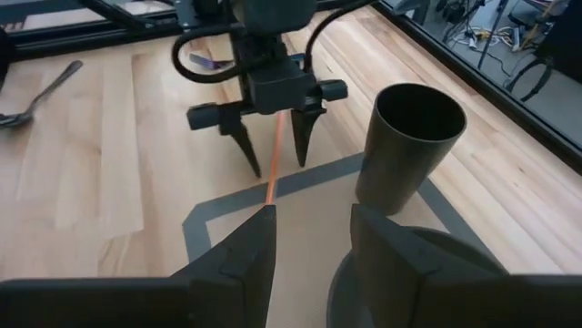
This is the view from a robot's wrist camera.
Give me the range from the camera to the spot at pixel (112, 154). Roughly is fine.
about 39 cm
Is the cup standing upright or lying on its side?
Standing upright
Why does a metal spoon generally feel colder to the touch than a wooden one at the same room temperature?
Metal conducts heat away from the skin faster than wood does.
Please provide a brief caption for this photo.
Robot grippers above a wooden tabletop with tableware
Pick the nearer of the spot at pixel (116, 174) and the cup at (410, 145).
the cup at (410, 145)
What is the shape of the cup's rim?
Round
